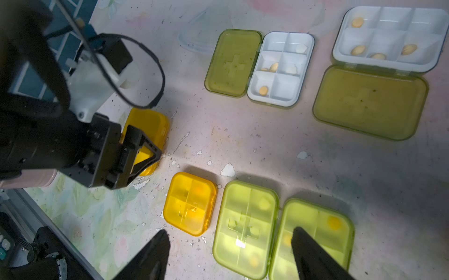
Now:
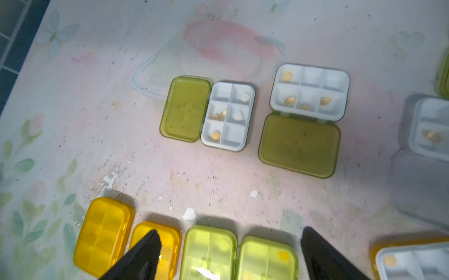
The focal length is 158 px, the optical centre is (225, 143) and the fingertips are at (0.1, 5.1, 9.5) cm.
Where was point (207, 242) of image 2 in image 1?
[247, 198]
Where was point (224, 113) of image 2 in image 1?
[276, 67]
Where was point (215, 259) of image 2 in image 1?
[255, 215]
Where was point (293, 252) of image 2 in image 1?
[349, 220]
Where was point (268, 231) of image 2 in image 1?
[316, 196]
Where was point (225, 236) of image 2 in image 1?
[267, 194]
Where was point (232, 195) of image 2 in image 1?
[277, 155]
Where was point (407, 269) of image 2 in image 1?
out of view
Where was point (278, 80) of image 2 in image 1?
[345, 26]
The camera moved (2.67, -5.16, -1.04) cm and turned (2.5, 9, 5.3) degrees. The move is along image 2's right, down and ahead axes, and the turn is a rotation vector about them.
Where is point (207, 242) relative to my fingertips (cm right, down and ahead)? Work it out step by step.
Same point in image 1: (247, 198)
Lens distortion: small
With the camera's turn undone = (247, 198) rotated by (-2.5, -9, -5.3) degrees = (228, 204)
Shift in y = 204 - 242 = -38 px
Pixels from centre = 204 - 143 = 61 px
Depth = (focal length × move down - pixels from centre × move ahead) / shift = (158 × (-5.16) - 61 × (-1.04)) / (-38) = (-815.28 - (-63.44)) / (-38) = -751.84 / (-38) = 19.8 cm
Right of the camera ≈ -2.3 cm
Down from the camera ≈ 11.6 cm
Offset = (right, down, depth) - fingertips = (-2.3, 11.6, 19.8) - (0.1, 5.1, 9.5) = (-2.4, 6.5, 10.3) cm
Would the fingertips close on that exact spot? no
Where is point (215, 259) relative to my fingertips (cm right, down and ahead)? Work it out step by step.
Same point in image 1: (255, 215)
Lens distortion: small, but non-square pixels can throw off triangulation
Estimated depth ≈ 20.0 cm
Right of the camera ≈ -1.3 cm
Down from the camera ≈ 13.7 cm
Offset = (right, down, depth) - fingertips = (-1.3, 13.7, 20.0) - (0.1, 5.1, 9.5) = (-1.4, 8.6, 10.5) cm
Would the fingertips close on that exact spot? no
